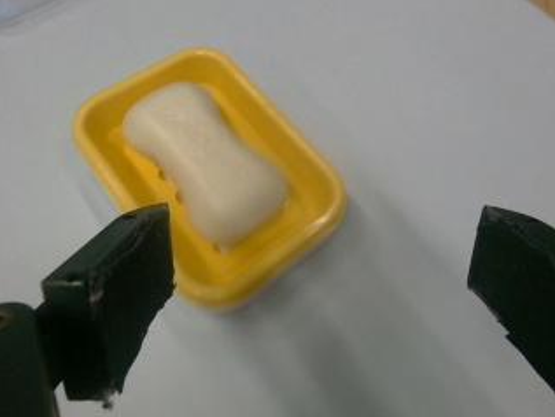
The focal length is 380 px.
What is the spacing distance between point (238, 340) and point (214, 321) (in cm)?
1.6

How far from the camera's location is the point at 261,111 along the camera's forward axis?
0.662ft

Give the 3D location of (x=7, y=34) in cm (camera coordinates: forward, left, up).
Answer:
(25.7, 18.2, 11.8)

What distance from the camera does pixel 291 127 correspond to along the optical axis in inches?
7.70

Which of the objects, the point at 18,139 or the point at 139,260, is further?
the point at 18,139

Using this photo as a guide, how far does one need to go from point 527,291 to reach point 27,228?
0.225 metres

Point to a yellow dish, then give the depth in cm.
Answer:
[310, 228], 17.4 cm

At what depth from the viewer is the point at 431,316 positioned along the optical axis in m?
0.197

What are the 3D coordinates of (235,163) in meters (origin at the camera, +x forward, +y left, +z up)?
(0.179, 0.020, 0.021)

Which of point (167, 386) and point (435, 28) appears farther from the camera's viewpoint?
point (435, 28)

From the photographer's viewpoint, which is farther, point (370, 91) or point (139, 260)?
point (370, 91)

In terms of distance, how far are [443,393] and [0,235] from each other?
24.0 cm

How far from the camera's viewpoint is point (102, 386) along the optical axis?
63 millimetres

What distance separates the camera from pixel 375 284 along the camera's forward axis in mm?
202

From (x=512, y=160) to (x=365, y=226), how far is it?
0.111m

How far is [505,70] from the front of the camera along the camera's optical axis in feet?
0.886

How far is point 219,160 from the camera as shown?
0.179m

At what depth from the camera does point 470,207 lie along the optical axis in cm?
22.4
